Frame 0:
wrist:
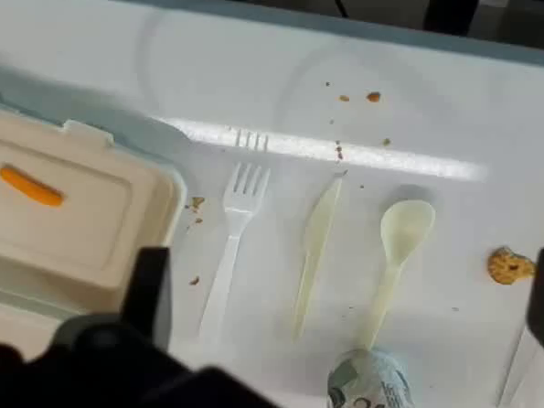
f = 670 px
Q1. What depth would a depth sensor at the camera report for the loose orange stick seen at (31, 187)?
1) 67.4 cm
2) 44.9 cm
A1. 2

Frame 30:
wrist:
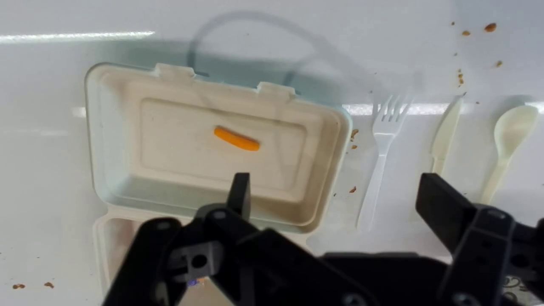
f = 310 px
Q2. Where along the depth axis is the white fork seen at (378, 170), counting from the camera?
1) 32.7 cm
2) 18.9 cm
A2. 1

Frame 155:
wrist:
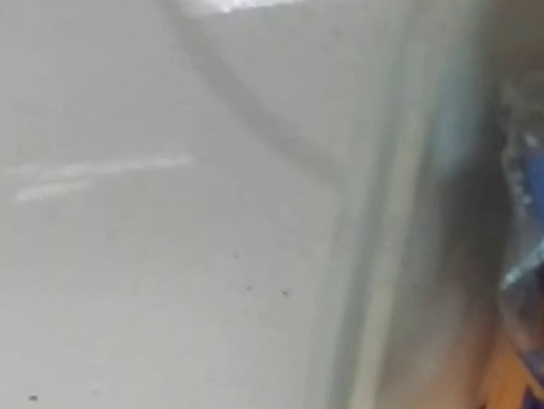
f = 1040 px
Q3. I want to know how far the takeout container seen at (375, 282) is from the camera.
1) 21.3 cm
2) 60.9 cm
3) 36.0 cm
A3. 1

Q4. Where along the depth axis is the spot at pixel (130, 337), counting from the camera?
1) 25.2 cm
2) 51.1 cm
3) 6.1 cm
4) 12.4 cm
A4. 1

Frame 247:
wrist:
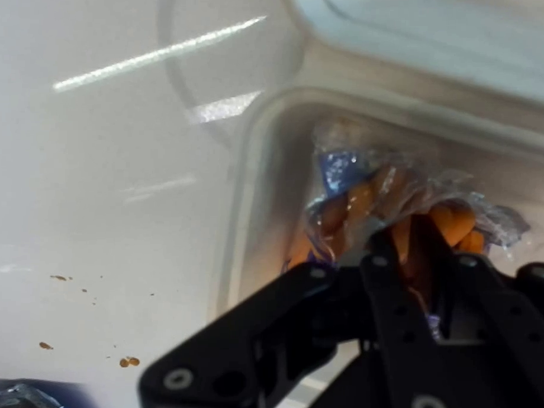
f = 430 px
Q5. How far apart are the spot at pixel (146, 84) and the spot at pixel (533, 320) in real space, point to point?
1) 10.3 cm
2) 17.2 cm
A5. 2

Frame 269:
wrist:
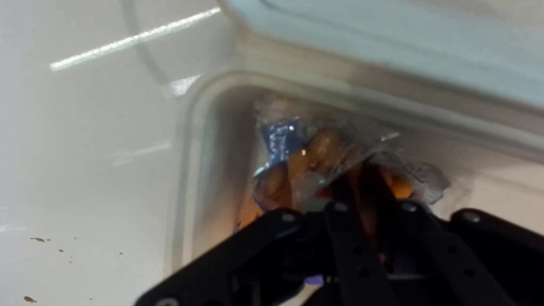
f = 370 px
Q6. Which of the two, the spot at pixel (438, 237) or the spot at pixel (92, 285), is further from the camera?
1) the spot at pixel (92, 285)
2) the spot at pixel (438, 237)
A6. 1

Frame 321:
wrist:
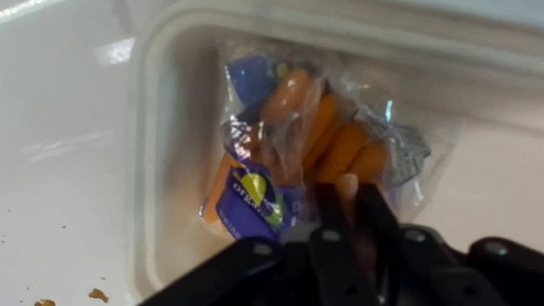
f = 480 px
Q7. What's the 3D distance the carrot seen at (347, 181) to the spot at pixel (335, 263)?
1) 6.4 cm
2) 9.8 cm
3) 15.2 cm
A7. 1

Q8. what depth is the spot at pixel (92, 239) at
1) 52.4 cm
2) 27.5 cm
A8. 2

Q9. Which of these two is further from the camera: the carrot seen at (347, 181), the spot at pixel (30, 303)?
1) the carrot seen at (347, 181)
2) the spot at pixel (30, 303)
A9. 2

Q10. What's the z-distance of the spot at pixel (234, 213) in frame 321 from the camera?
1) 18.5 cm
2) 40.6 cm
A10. 1

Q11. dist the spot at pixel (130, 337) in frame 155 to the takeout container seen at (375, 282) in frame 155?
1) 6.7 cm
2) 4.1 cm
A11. 1

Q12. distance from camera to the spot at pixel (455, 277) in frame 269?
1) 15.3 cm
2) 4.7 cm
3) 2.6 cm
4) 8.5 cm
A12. 4

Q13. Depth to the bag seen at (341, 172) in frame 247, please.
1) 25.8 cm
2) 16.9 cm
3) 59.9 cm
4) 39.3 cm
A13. 2

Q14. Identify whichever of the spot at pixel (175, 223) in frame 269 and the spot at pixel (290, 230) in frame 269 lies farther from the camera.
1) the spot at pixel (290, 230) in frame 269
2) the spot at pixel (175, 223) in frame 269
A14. 2

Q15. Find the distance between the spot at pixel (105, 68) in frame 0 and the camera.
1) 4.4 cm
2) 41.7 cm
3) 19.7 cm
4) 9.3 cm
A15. 2

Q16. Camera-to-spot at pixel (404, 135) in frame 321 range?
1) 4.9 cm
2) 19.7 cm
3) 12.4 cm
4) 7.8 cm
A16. 2

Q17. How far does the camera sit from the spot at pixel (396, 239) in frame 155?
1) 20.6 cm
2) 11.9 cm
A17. 1

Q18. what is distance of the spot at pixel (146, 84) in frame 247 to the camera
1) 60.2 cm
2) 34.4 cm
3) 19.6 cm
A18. 3

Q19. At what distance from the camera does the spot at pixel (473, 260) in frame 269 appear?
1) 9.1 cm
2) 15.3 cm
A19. 1

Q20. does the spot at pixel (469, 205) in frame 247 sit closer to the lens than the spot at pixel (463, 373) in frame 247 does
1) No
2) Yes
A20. 1

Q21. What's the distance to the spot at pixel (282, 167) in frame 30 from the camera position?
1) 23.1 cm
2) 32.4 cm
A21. 2

